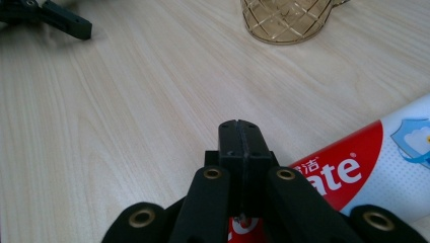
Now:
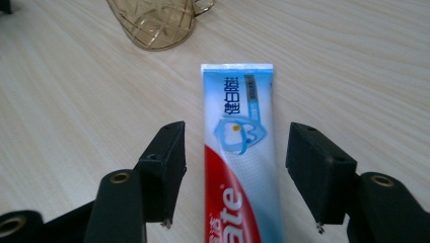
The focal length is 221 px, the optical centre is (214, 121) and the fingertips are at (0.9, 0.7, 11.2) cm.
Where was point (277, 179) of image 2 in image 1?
out of view
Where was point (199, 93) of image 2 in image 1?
[340, 103]
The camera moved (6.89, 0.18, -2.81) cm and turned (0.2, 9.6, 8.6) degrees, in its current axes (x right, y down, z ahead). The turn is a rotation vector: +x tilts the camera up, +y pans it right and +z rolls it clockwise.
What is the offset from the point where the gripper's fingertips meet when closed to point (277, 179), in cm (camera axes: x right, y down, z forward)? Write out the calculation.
In image 1: out of view, so can't triangulate
Depth by eye ≈ 13.0 cm
Right of the camera = (x - centre x) · depth / focal length = (277 - 214) · 13.0 / 221 = 3.7 cm
Down from the camera = (y - centre y) · depth / focal length = (179 - 121) · 13.0 / 221 = 3.4 cm
Offset = (right, down, depth) - fingertips = (3.7, 3.4, 13.0) - (0.9, 0.7, 11.2) = (2.8, 2.7, 1.8) cm
Would closing now pinch that exact spot? no
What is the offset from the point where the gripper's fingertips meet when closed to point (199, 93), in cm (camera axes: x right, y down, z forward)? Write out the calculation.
In image 1: (340, 103)
Lens distortion: small
Corrected for the turn = (340, 103) rotated by (-0.2, -9.6, -8.6) degrees = (291, 90)
Parallax in x = 291 - 199 = 92 px
Pixels from centre = 291 - 214 = 77 px
Depth = (focal length · move right - pixels from centre · move ahead) / parallax = (221 · 6.89 - 77 · (-2.81)) / 92 = (1522.69 - (-216.37)) / 92 = 1739.06 / 92 = 18.9 cm
Right of the camera = (x - centre x) · depth / focal length = (199 - 214) · 18.9 / 221 = -1.3 cm
Down from the camera = (y - centre y) · depth / focal length = (93 - 121) · 18.9 / 221 = -2.4 cm
Offset = (right, down, depth) - fingertips = (-1.3, -2.4, 18.9) - (0.9, 0.7, 11.2) = (-2.2, -3.1, 7.7) cm
Would closing now pinch that exact spot? no
